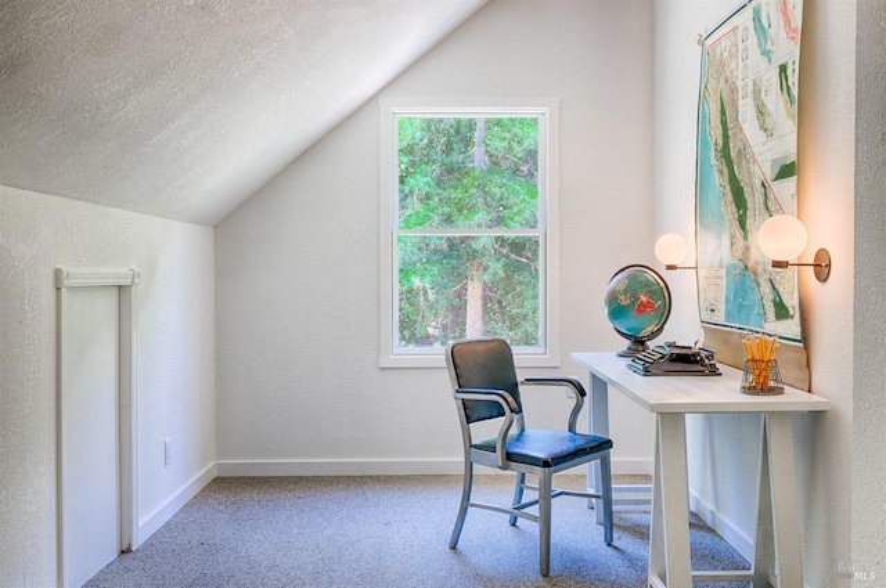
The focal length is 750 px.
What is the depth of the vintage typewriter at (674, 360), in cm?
301.6
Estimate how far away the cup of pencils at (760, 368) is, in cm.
256.1
